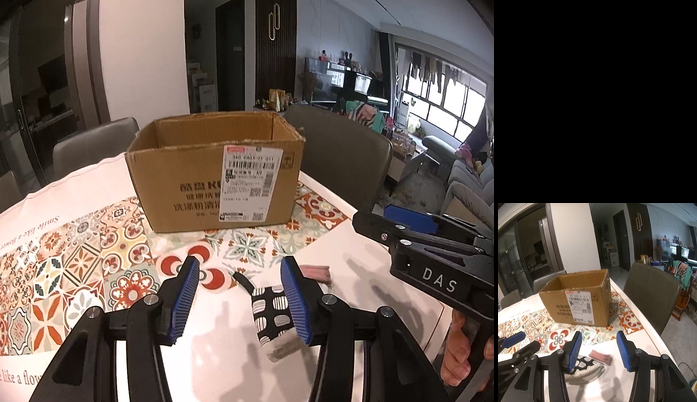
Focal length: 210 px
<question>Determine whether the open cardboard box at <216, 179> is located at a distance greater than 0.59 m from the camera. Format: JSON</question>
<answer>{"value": false}</answer>
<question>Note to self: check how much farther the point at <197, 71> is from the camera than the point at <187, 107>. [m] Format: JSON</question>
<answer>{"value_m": 1.9}</answer>
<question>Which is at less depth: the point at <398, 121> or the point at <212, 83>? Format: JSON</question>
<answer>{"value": "point at <212, 83>"}</answer>
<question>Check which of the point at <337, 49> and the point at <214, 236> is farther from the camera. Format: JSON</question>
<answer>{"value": "point at <337, 49>"}</answer>
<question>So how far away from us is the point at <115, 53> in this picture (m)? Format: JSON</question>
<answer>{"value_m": 0.9}</answer>
